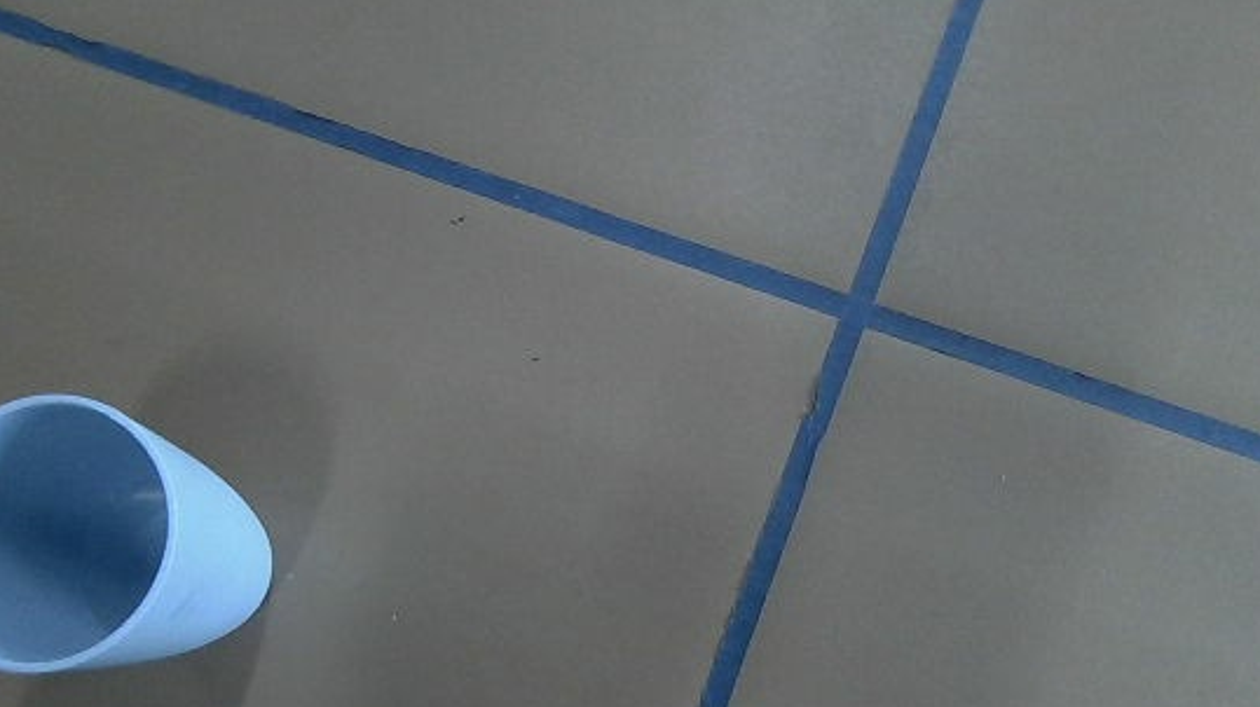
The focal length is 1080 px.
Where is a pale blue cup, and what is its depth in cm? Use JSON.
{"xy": [73, 541], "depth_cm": 38.3}
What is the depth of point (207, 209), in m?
0.43
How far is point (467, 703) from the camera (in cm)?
39.8
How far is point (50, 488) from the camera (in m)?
0.36
